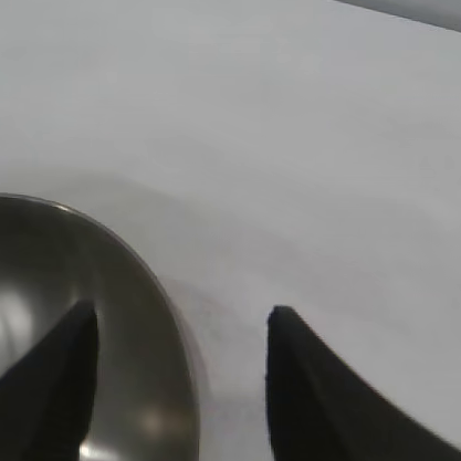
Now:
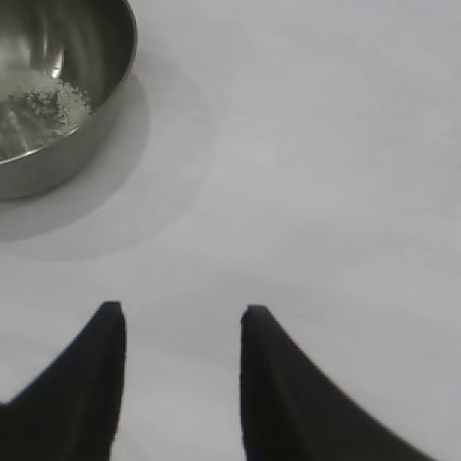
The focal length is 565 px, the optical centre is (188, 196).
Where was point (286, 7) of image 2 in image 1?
[408, 272]
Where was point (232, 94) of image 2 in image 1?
hidden
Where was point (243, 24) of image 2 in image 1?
[340, 305]
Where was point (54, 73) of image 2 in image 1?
hidden
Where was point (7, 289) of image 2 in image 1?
out of view
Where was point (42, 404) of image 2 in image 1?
on the gripper
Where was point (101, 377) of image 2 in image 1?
on the gripper
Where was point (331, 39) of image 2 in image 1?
out of view
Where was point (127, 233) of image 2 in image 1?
out of view
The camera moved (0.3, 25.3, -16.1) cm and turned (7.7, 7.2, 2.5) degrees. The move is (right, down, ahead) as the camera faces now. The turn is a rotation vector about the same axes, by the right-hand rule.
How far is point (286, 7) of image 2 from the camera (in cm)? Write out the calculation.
Match in image 1: (408, 272)
Lens distortion: small
Without the rotation = (408, 272) rotated by (-7.7, -7.2, -2.5) degrees = (339, 338)
Parallax in y = 338 - 7 = 331 px
Pixels from centre = 338 - 196 = 142 px
Depth = (focal length * move down - pixels from centre * move ahead) / parallax = (565 * 25.3 - 142 * (-16.1)) / 331 = (14294.5 - (-2286.2)) / 331 = 16580.7 / 331 = 50.1 cm
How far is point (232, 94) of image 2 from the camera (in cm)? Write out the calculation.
Match in image 1: hidden, so can't triangulate
Estimated depth ~ 44.2 cm
